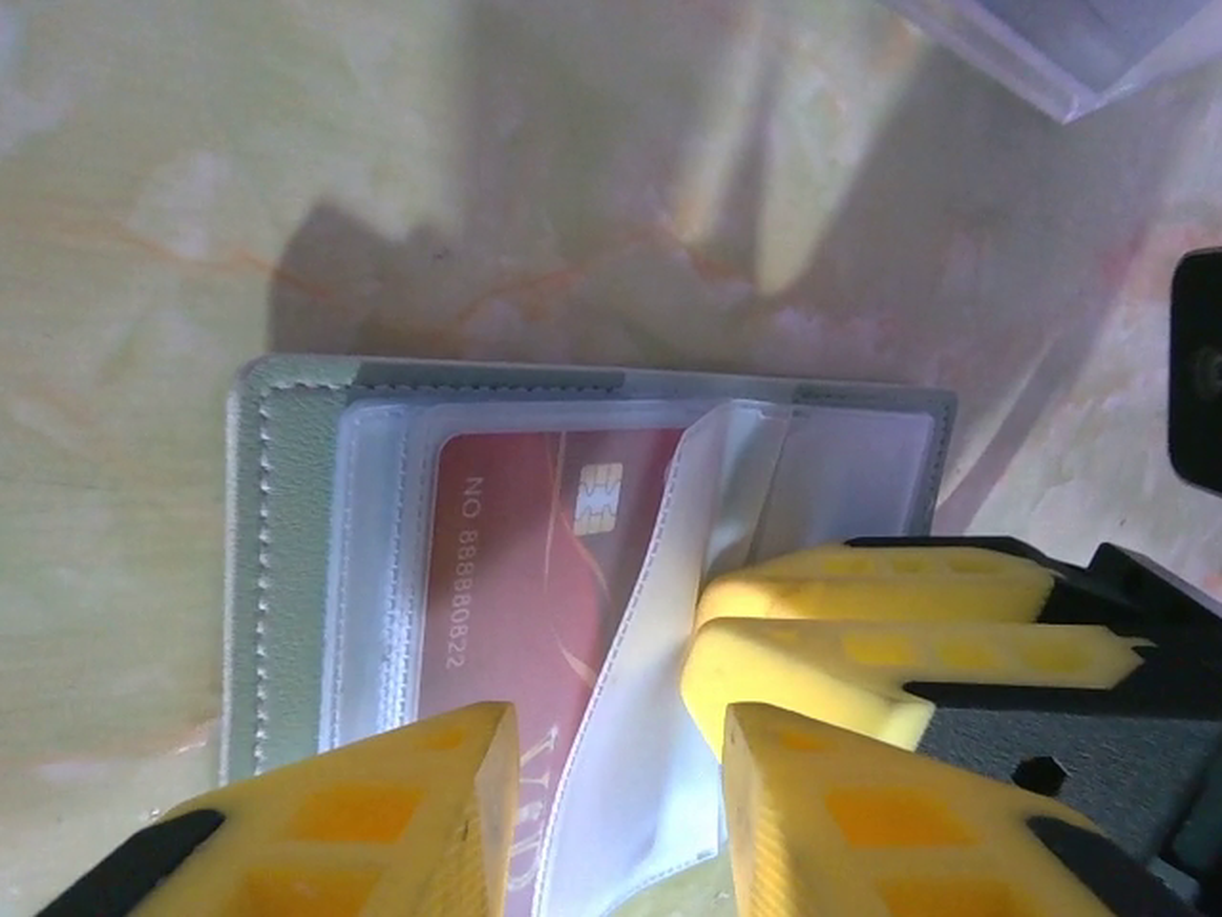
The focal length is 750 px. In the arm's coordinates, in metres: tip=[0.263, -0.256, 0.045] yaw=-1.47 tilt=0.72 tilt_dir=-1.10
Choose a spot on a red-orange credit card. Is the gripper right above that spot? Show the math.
Red-orange credit card: pixel (526, 554)
Spot straight below the gripper: (526, 626)
Error right in the image ≈ 0.000 m
Error up in the image ≈ 0.011 m
Image right, in the arm's axes = (cos(yaw), sin(yaw)) = (cos(-1.47), sin(-1.47)) = (0.101, -0.995)
Image up, in the arm's axes = (-sin(yaw), cos(yaw)) = (0.995, 0.101)
Move = error right × image right + error up × image up = 0.000 × (0.101, -0.995) + 0.011 × (0.995, 0.101) = (0.011, 0.001) m
Target = tip + move = (0.263, -0.256) + (0.011, 0.001) = (0.274, -0.255) m
Length of the move = √(0.011² + 0.001²) = 0.011 m
Lined up (within 0.02 m)? 0.011 < 0.02, so yes
